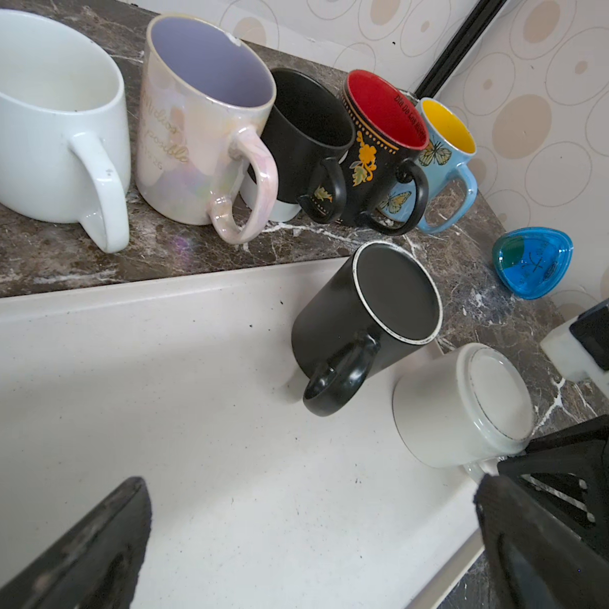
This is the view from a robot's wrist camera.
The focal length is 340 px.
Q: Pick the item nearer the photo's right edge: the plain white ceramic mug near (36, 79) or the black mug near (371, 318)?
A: the black mug
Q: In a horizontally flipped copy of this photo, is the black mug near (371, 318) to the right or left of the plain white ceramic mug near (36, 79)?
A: left
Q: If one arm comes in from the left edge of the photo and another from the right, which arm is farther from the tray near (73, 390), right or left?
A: right
